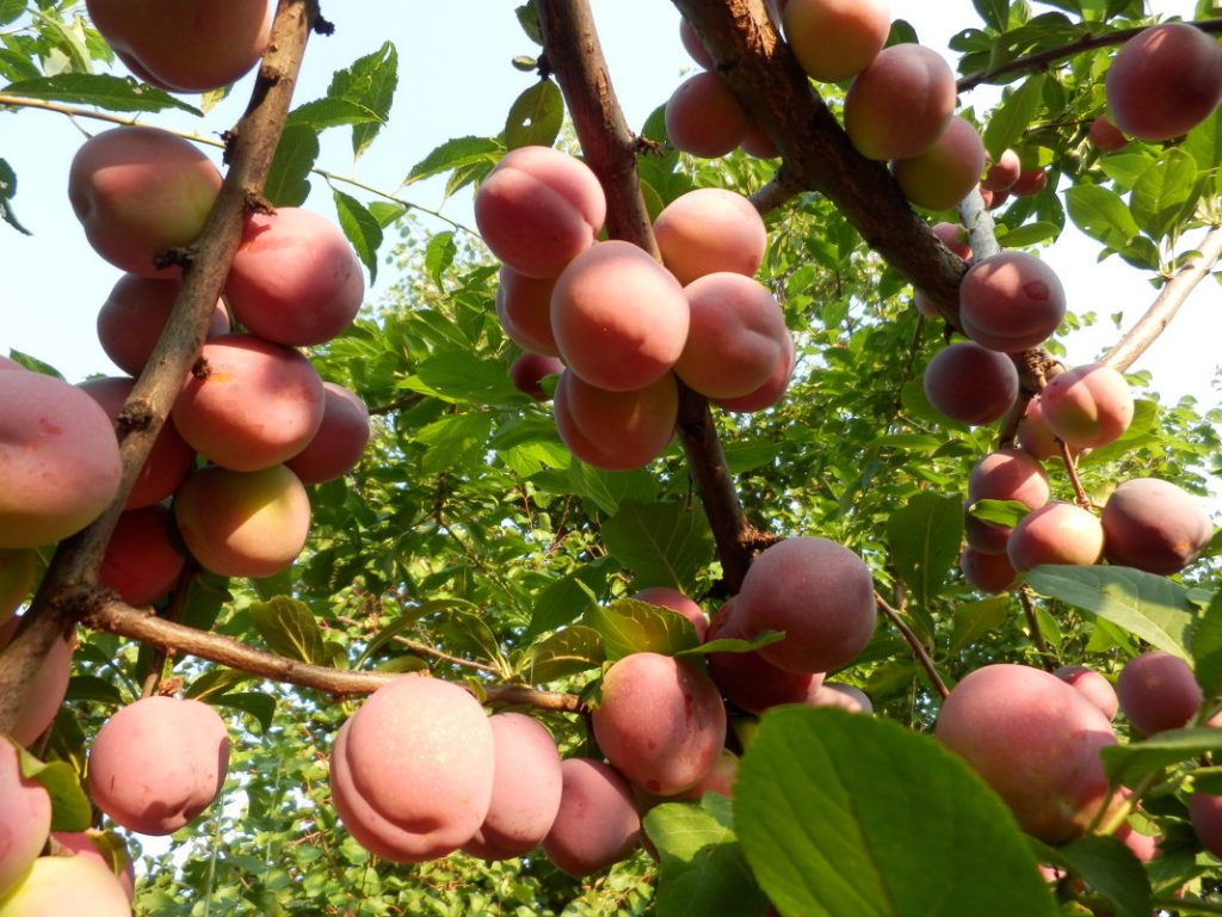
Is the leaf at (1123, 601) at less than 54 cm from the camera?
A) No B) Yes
B) Yes
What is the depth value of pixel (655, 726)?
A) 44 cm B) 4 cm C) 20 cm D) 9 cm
A) 44 cm
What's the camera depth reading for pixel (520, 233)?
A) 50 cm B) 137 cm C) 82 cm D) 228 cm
A) 50 cm
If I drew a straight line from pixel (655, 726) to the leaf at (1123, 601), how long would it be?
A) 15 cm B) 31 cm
A) 15 cm
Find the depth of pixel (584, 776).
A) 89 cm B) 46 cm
B) 46 cm
